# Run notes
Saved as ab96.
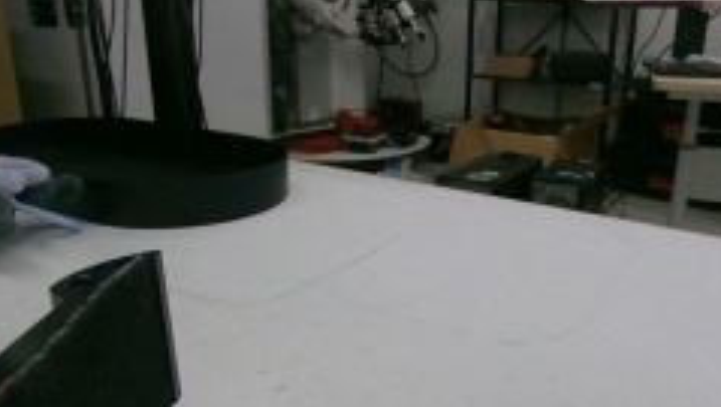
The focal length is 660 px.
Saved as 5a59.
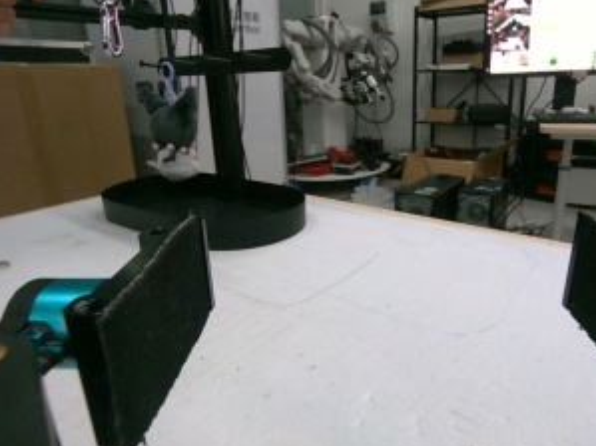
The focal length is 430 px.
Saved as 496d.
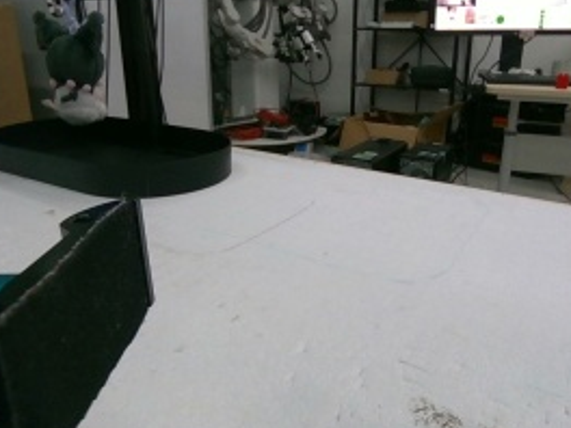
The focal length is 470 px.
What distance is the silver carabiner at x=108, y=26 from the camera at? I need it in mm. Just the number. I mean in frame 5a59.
392
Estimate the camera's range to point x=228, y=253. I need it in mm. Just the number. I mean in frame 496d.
309
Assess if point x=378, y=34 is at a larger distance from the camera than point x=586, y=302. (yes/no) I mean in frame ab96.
yes
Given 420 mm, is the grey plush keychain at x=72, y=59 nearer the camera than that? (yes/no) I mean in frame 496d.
no
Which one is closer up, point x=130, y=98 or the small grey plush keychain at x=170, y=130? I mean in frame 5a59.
small grey plush keychain at x=170, y=130
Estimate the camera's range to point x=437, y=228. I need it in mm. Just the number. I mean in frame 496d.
342
